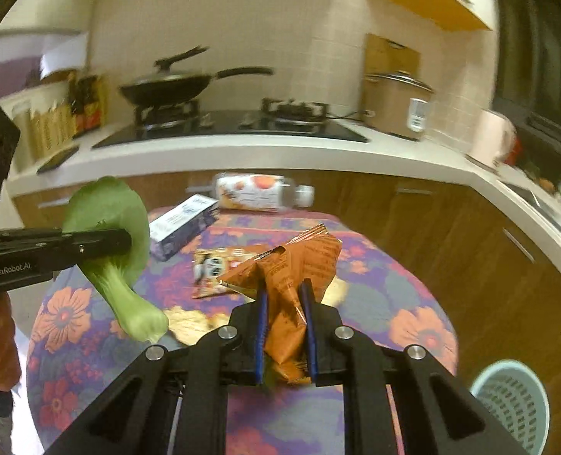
1. depth of point 191,101 relative to point 396,153, how much more
Approximately 113mm.
2. I need to know: is point 459,346 over 400mm from the camera?
Yes.
3. What's the distance to point 255,327 from the camera position?
Approximately 81mm.
4. Need to know if point 300,352 is further from the camera than point 298,127.
No.
5. Estimate how far from the lens point 103,118 is.
Approximately 730mm.
6. What is the distance between point 255,327 and point 459,346, measured point to point?
Approximately 914mm.
